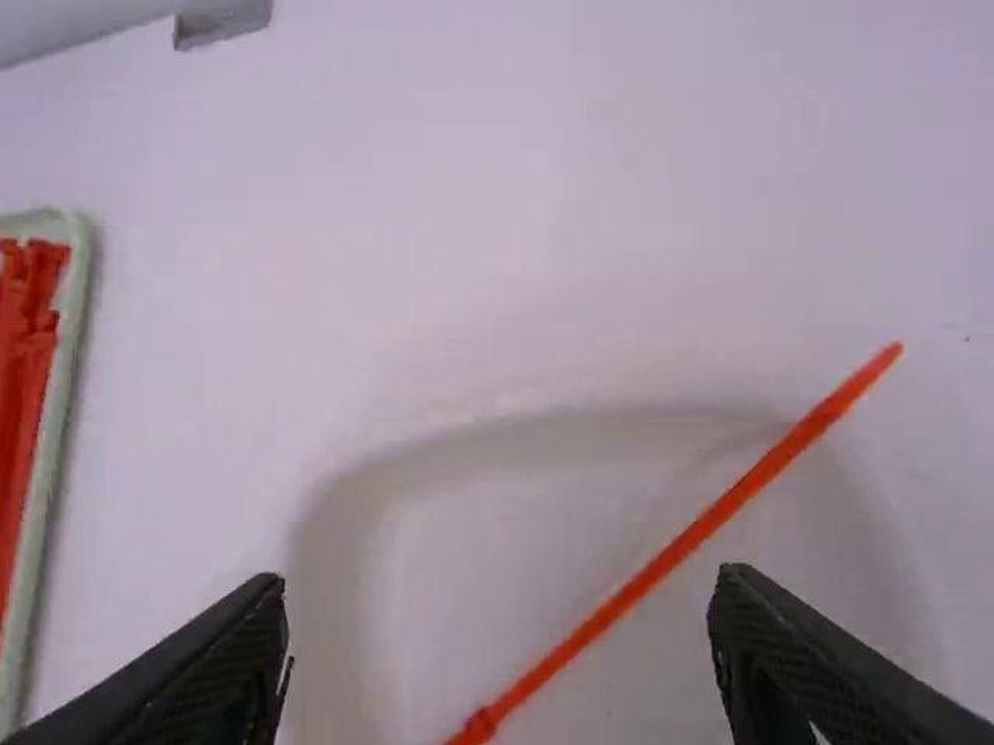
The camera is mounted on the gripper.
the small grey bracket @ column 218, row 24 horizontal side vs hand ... Left.
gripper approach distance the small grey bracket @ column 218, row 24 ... 33.6 centimetres.
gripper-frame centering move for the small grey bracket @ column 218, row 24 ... 16.6 centimetres to the left and 10.6 centimetres up.
